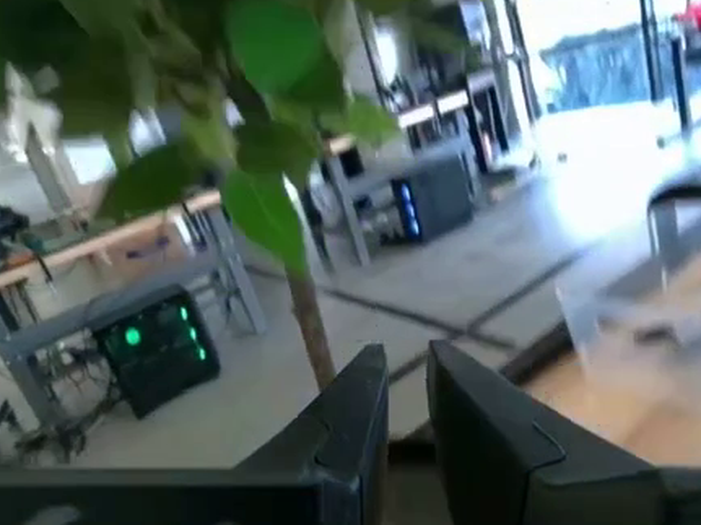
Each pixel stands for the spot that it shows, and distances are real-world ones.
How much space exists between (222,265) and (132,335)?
0.642 metres

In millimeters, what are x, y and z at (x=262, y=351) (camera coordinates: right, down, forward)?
(-451, 460, 2706)

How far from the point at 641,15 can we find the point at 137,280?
12.899 ft

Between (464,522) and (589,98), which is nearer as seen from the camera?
(464,522)

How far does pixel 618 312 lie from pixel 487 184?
401.3 centimetres

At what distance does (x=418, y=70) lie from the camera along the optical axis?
12.841 ft

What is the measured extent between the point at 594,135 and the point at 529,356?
14.603 ft

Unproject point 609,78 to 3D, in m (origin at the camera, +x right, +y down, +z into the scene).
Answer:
(2.050, -1.456, 4.161)

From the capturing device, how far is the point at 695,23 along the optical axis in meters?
3.618

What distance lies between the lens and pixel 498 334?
2144 millimetres

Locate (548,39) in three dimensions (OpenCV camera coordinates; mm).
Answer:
(1621, -1820, 4303)

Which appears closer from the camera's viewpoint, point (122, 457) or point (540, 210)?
point (122, 457)

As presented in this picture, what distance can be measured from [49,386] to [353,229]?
199.9cm

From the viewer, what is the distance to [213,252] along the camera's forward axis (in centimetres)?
291.4

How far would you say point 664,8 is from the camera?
147.91 inches

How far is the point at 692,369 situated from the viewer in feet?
1.168

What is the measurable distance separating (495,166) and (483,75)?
2.390 feet

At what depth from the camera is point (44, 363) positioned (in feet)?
8.762

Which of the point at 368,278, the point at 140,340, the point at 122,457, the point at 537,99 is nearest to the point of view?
the point at 122,457

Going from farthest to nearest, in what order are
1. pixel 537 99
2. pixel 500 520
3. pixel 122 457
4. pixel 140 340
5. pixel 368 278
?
pixel 537 99, pixel 368 278, pixel 140 340, pixel 122 457, pixel 500 520

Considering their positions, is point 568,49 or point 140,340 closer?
point 140,340

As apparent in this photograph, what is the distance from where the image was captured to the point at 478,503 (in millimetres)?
74

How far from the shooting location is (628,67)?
158.96 inches
